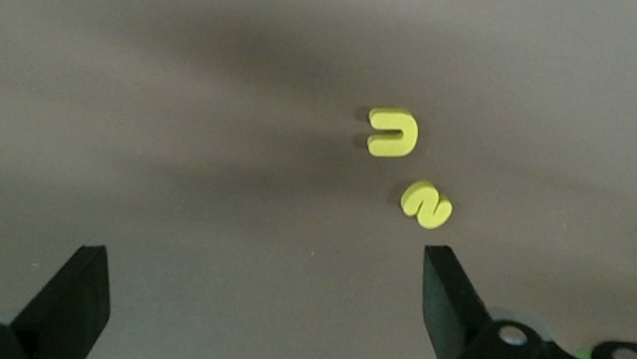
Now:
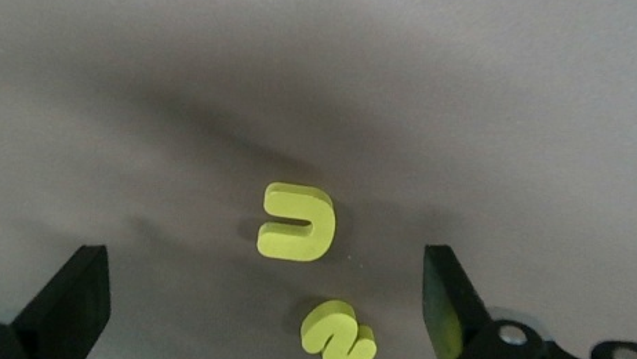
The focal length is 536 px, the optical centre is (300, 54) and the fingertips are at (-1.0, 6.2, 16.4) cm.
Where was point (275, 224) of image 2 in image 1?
[378, 135]
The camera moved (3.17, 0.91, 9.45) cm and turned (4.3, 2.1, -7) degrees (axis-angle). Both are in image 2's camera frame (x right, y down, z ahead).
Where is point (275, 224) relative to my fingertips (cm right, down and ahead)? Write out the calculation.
In image 1: (378, 135)
Lens distortion: small
Corrected for the turn = (378, 135) rotated by (-4.3, -2.1, 7) degrees = (346, 184)
Disparity in x = 346 − 275 = 71 px
Pixels from centre = 346 − 300 = 46 px
Depth = (focal length × move right − pixels from centre × move ahead) ÷ disparity = (536 × 3.17 − 46 × 9.45) ÷ 71 = (1699.12 − 434.7) ÷ 71 = 1264.42 ÷ 71 = 17.8 cm
Right of the camera = (x − centre x) × depth ÷ focal length = (275 − 300) × 17.8 ÷ 536 = -0.8 cm
Down from the camera = (y − centre y) × depth ÷ focal length = (224 − 54) × 17.8 ÷ 536 = 5.6 cm
From the fingertips = (right, down, depth) − fingertips = (-0.8, 5.6, 17.8) − (-1.0, 6.2, 16.4) = (0.2, -0.6, 1.4) cm
Would closing now pinch that exact spot? maybe
